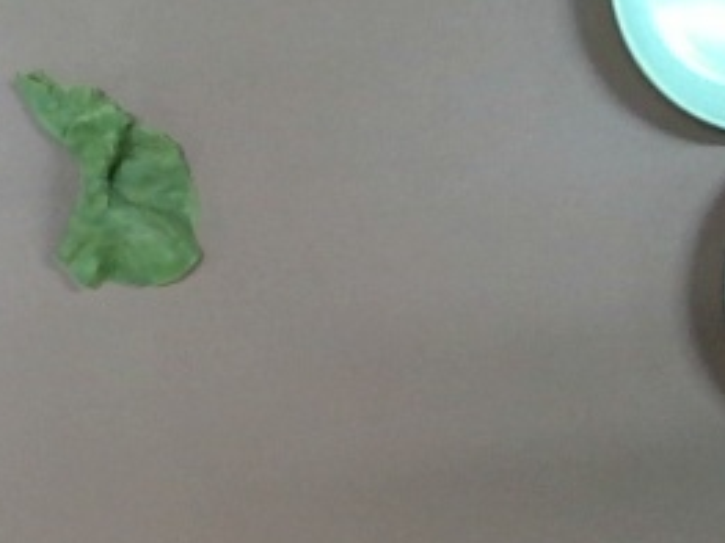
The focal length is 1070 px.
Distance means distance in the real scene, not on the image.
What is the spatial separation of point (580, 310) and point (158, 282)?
0.843 ft

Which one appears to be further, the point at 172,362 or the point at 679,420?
the point at 679,420

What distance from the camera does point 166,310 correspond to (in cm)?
63.8

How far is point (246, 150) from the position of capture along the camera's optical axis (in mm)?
643

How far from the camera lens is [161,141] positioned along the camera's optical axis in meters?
0.617

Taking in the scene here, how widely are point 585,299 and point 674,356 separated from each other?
6.6 cm

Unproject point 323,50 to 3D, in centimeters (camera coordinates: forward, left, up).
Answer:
(64.9, 2.5, 12.9)

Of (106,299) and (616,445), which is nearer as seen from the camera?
(106,299)

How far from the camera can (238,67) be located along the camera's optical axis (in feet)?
2.100

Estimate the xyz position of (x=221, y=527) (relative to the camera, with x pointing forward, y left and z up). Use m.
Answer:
(0.649, 0.087, -0.159)

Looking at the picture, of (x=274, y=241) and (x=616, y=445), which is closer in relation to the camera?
(x=274, y=241)

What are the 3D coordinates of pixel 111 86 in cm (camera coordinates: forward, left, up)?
(62.7, 14.9, 10.9)

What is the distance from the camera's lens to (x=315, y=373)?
65.6 centimetres

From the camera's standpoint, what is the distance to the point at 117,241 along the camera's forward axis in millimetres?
611

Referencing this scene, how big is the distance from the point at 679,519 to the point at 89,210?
1.352ft

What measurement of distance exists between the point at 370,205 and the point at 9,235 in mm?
217

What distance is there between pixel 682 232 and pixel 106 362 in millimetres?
357

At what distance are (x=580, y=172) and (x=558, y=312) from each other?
85mm

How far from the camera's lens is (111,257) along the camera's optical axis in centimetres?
61.8

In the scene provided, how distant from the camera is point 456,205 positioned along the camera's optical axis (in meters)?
0.667

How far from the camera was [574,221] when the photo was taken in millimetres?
681
